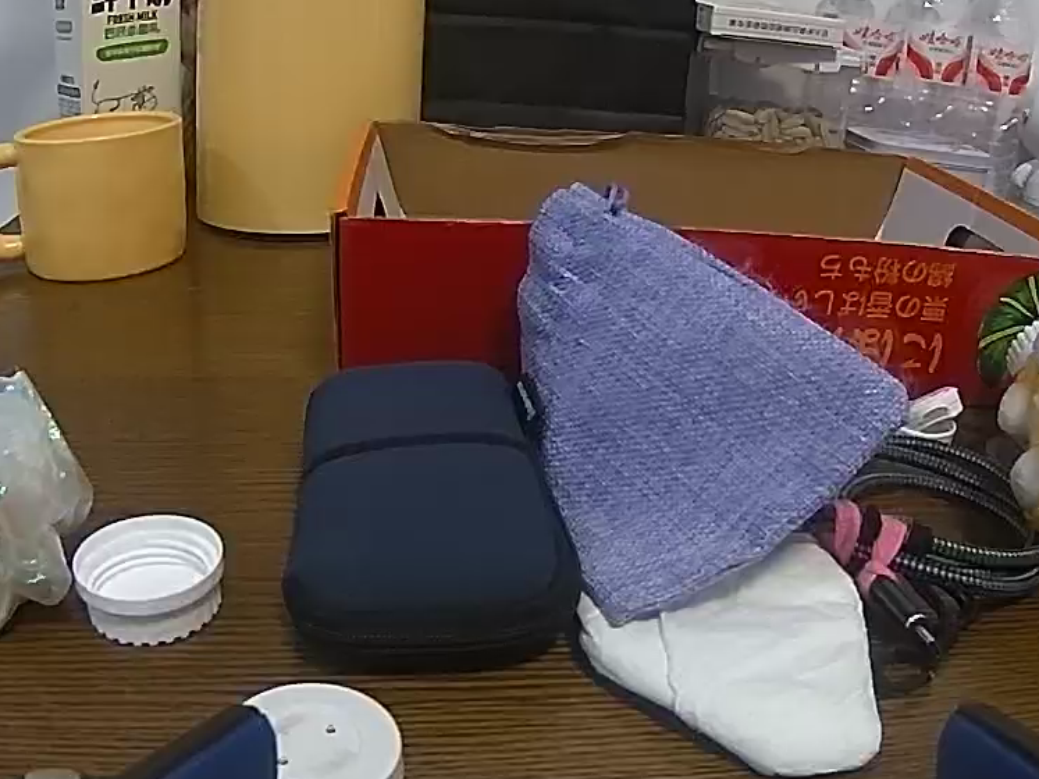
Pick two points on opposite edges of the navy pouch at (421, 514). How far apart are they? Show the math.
Physical size ≈ 6.9 cm
Edges: (295, 514), (558, 514)
Size in pixels = 558 - 295 = 263 px
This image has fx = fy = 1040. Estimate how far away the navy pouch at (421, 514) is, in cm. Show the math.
Depth = focal length · physical size / size in pixels = 1040 · 6.9 / 263 = 27.3 cm
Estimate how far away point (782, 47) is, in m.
0.674
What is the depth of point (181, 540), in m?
0.260
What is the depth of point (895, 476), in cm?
35.0
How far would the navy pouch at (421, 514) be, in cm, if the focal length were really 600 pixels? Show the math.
Depth = focal length · physical size / size in pixels = 600 · 6.9 / 263 = 15.7 cm
